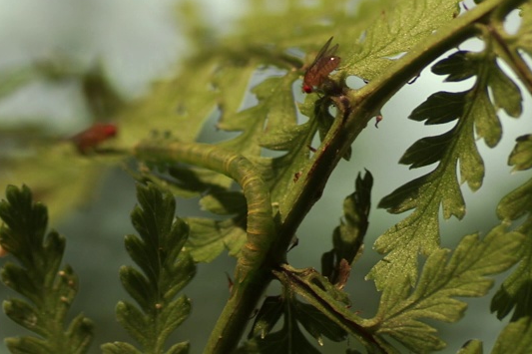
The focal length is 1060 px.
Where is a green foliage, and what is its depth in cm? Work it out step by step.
Pixel: (446, 158)
Edge pixels: (382, 287), (494, 52)
Size in the image = sqrt((494 - 382)^2 + (287 - 52)^2) = 260 px
Actual size ≈ 1.3 cm
Distance from the camera = focal length * actual size / size in the image = 1060 * 1.3 / 260 = 5.3 cm
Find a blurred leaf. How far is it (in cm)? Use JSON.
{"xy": [530, 228], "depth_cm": 5.0}
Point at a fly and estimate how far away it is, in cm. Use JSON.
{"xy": [321, 69], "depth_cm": 5.6}
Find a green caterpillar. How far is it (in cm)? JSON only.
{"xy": [238, 175], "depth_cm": 5.7}
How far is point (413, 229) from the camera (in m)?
0.054
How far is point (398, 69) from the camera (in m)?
0.052
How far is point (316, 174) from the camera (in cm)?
5.3
